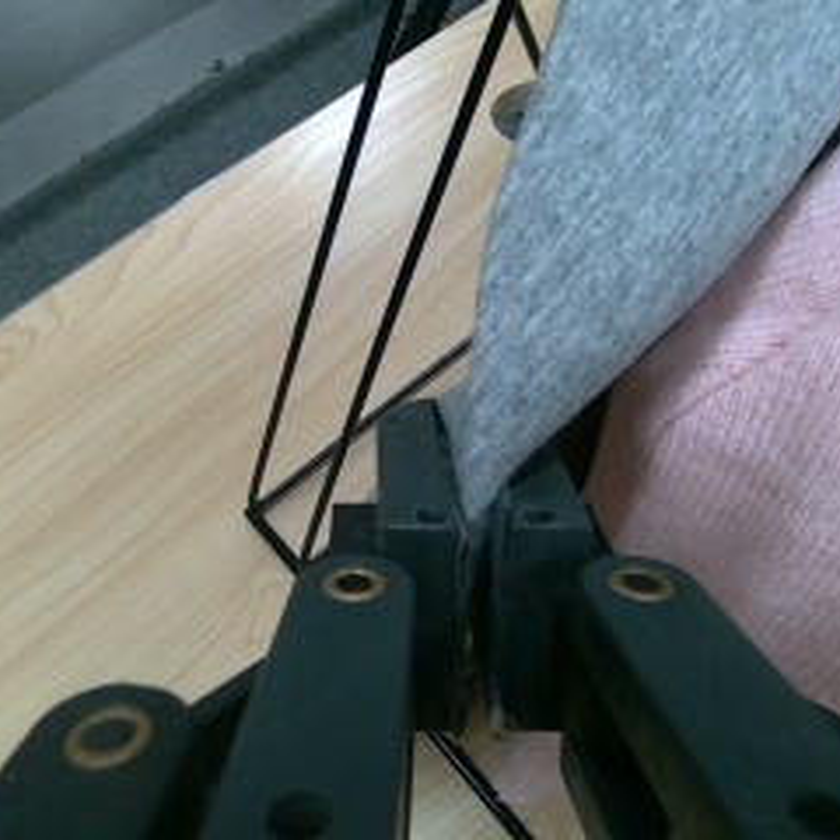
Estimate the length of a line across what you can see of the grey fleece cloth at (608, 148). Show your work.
Actual size ≈ 3.0 cm
Endpoints: (540, 79), (724, 266)
Size in the image = √((724 − 540)² + (266 − 79)²) = 262 px
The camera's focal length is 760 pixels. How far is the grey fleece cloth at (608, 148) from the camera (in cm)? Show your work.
Depth = focal length × actual size / size in the image = 760 × 3.0 / 262 = 8.7 cm
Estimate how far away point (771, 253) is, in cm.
8.9
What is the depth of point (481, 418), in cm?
8.9
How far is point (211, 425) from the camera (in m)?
0.294
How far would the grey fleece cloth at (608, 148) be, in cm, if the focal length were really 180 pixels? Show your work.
Depth = focal length × actual size / size in the image = 180 × 3.0 / 262 = 2.1 cm
